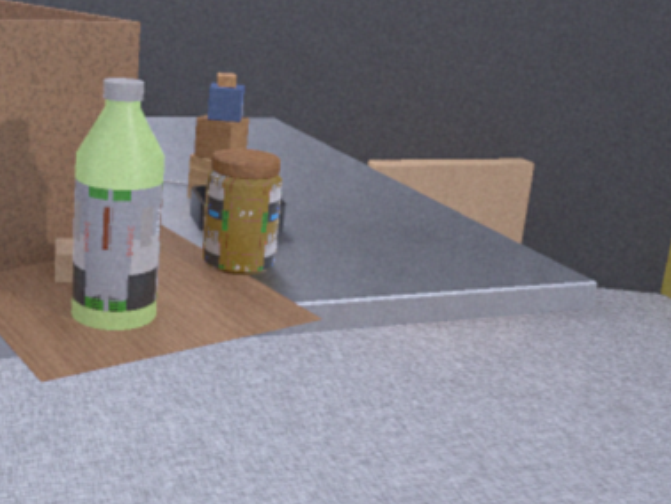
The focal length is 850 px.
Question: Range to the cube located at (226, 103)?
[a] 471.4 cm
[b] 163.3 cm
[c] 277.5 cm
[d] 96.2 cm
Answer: d

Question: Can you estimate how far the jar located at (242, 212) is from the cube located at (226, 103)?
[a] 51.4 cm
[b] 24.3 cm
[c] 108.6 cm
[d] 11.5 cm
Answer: b

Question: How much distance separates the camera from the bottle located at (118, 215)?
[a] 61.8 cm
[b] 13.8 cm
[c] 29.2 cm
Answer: a

